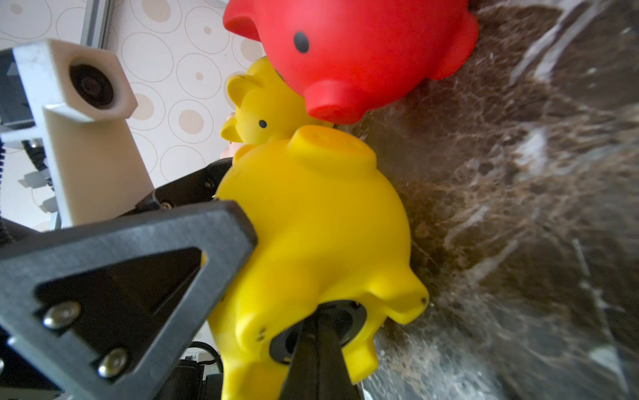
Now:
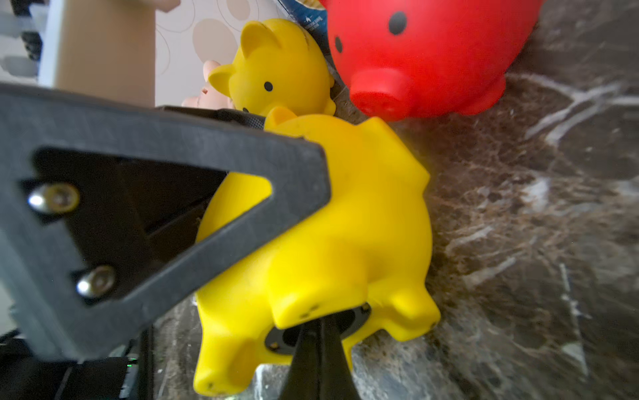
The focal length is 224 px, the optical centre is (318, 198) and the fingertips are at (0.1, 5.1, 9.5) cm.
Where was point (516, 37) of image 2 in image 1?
out of view
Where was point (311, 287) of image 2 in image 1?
[251, 315]
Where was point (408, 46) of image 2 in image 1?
[321, 57]
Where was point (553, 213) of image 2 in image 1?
[555, 172]
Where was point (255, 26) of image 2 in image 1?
[235, 80]
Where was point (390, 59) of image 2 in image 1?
[317, 73]
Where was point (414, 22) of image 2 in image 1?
[313, 34]
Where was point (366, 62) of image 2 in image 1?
[303, 83]
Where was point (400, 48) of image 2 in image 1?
[316, 61]
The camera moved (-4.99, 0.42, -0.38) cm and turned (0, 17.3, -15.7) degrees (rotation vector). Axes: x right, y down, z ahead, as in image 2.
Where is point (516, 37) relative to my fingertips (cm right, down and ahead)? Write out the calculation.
In image 1: out of view, so can't triangulate
Depth ≈ 9.8 cm
Right of the camera ≈ 8.7 cm
Down from the camera ≈ -6.6 cm
Offset = (right, down, depth) - fingertips = (8.7, -6.6, 9.8) - (0.1, 5.1, 9.5) = (8.6, -11.7, 0.3) cm
Between the fingers? no
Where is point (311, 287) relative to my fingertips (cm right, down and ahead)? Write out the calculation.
In image 1: (251, 315)
Lens distortion: small
Corrected for the turn = (251, 315) rotated by (0, -17.3, 15.7) degrees = (131, 299)
Shift in x = 131 - 311 = -180 px
Pixels from centre = 131 - 318 = -187 px
Depth = (focal length * move right - pixels from centre * move ahead) / shift = (224 * (-4.99) - (-187) * (-0.38)) / (-180) = (-1117.76 - 71.06) / (-180) = -1188.82 / (-180) = 6.6 cm
Right of the camera ≈ -0.2 cm
Down from the camera ≈ 2.4 cm
Offset = (right, down, depth) - fingertips = (-0.2, 2.4, 6.6) - (0.1, 5.1, 9.5) = (-0.3, -2.7, -2.9) cm
Between the fingers? no
